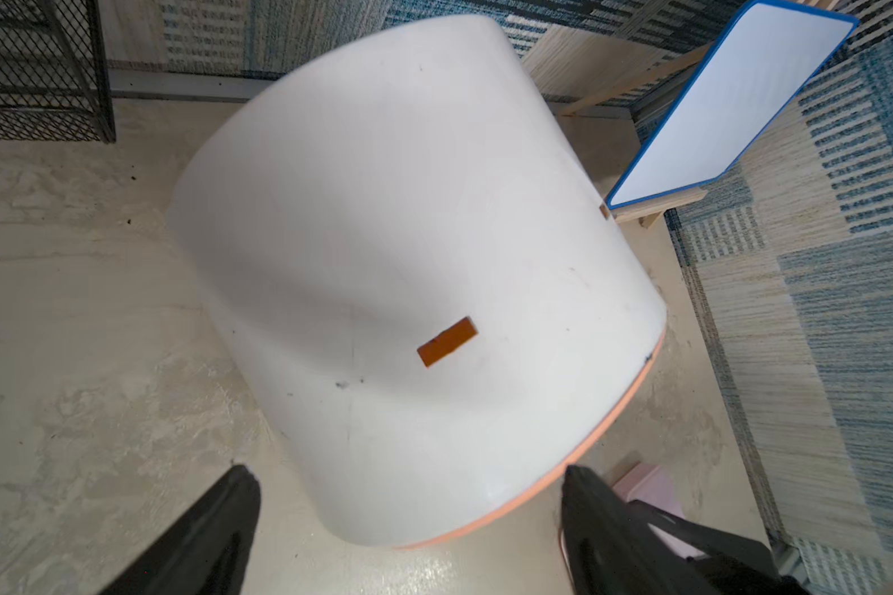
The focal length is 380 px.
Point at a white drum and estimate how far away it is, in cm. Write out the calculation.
Pixel: (388, 205)
Opposite edges: (296, 70), (538, 490)
Span in the image = √((538 - 296)² + (490 - 70)²) = 485 px
Actual span ≈ 16.8 cm
Depth = focal length · actual span / span in the image = 380 · 16.8 / 485 = 13.2 cm
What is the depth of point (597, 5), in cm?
44.1
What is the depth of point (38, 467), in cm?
25.2
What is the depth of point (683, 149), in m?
0.44
